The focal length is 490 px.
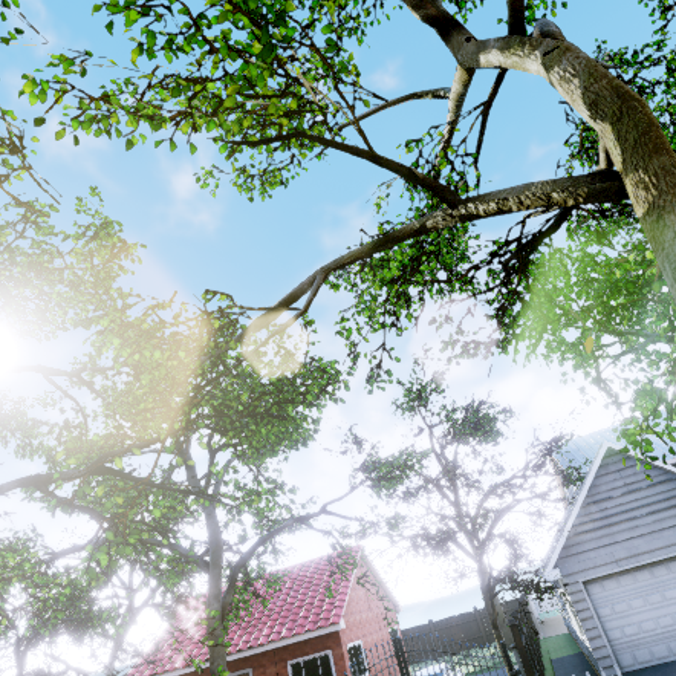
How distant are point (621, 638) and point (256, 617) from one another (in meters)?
15.3

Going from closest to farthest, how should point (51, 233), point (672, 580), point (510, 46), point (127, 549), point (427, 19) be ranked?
point (510, 46) < point (127, 549) < point (427, 19) < point (51, 233) < point (672, 580)

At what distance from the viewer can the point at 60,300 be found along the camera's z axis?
9656 millimetres

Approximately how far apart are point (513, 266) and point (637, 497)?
509 inches

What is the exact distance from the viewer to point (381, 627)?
992 inches

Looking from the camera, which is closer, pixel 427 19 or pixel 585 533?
pixel 427 19

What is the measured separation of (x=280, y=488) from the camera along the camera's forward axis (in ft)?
33.6

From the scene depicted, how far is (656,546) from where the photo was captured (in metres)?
14.6

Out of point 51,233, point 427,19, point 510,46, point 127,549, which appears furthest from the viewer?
point 51,233

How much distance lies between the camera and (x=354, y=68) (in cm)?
474

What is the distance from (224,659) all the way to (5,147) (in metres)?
13.3

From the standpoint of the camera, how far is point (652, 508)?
1508 centimetres

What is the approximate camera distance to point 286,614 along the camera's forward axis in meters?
21.9

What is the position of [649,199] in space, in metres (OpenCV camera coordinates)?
(2.32, -1.03, 3.59)

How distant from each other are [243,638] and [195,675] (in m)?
2.75

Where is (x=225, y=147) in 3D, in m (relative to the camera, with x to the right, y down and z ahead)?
(-1.24, -2.12, 5.50)

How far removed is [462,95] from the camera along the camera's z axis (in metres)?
8.01

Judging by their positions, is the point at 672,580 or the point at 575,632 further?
the point at 575,632

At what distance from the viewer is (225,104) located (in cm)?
466

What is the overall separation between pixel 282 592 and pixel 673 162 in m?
25.3

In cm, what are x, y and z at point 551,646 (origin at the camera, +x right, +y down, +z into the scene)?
(1146, 1649, 2572)

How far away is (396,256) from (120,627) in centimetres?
860

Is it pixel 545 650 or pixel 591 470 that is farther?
pixel 545 650
